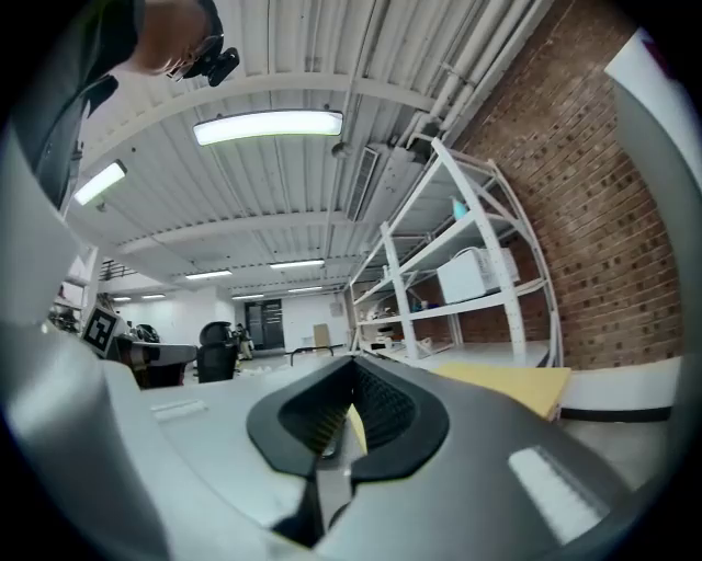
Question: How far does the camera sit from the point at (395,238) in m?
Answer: 1.63 metres from the camera.

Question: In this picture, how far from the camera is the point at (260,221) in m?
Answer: About 2.25 metres.

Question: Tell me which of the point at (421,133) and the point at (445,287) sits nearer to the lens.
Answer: The point at (445,287) sits closer.

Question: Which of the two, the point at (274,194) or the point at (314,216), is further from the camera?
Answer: The point at (314,216), I'd say.

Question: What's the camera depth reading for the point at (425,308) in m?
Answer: Depth: 1.60 metres.

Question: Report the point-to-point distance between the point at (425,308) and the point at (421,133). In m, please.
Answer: Estimated: 1.70 metres.

